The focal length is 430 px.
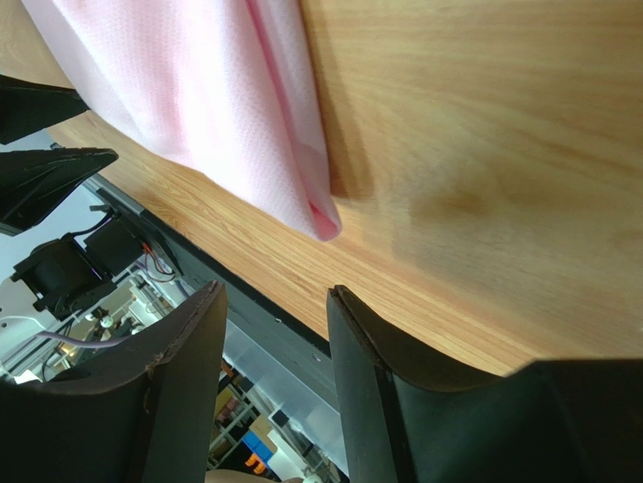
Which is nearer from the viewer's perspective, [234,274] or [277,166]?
[277,166]

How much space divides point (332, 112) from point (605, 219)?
71 mm

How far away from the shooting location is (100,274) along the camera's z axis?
0.51 metres

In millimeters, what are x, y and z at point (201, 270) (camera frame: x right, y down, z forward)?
(-128, 30, 448)

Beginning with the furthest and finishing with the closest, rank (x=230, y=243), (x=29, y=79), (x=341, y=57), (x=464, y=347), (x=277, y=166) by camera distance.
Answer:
(x=29, y=79)
(x=230, y=243)
(x=464, y=347)
(x=277, y=166)
(x=341, y=57)

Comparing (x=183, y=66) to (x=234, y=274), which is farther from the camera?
(x=234, y=274)

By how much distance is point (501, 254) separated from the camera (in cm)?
11.8

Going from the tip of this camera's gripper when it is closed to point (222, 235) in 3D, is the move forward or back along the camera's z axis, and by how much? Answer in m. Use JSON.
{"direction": "forward", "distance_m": 0.157}

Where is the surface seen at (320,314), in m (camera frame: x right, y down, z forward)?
(-0.001, 0.045, 0.264)

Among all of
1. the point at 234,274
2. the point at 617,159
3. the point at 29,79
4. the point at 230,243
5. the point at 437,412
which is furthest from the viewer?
the point at 29,79

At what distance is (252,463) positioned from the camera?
375.5 centimetres

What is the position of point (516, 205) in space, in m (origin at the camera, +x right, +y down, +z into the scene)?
(0.044, -0.008, 0.103)

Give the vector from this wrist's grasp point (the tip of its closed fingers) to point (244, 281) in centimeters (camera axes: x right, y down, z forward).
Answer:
(-5.1, 1.8, 22.1)

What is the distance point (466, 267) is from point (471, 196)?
1.12 inches

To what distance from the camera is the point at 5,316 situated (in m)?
0.44

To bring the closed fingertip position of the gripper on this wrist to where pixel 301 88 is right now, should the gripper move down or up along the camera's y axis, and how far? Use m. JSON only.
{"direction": "up", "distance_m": 0.059}

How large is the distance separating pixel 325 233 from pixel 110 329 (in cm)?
153.9

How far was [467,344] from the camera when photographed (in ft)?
0.53

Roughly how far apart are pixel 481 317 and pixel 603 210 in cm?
6.2

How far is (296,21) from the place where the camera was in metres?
0.11

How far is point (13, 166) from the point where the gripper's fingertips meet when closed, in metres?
0.19

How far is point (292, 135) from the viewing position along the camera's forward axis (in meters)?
0.13

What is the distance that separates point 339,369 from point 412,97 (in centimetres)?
7.3

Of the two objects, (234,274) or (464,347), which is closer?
(464,347)

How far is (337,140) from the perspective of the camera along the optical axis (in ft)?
0.43

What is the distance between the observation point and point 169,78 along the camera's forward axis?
0.443 feet

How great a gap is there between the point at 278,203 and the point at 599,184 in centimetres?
8.5
